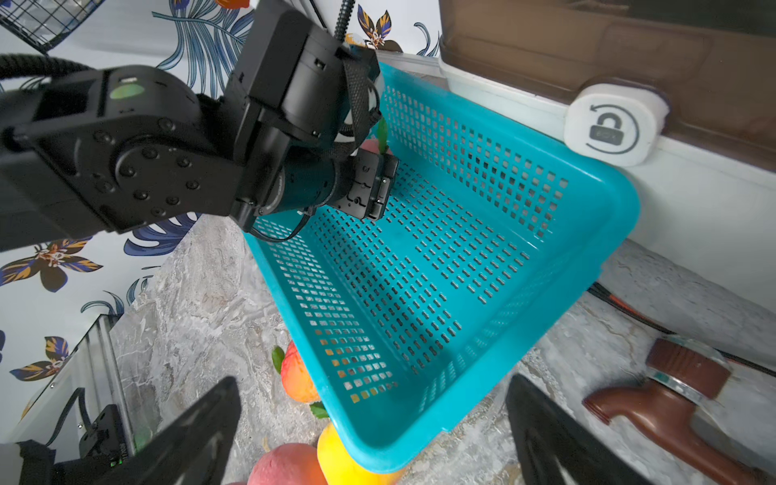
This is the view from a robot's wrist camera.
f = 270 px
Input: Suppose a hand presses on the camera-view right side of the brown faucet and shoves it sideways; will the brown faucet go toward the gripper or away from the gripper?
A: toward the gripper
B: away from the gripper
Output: A: toward the gripper
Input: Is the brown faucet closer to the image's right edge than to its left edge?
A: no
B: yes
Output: B: yes
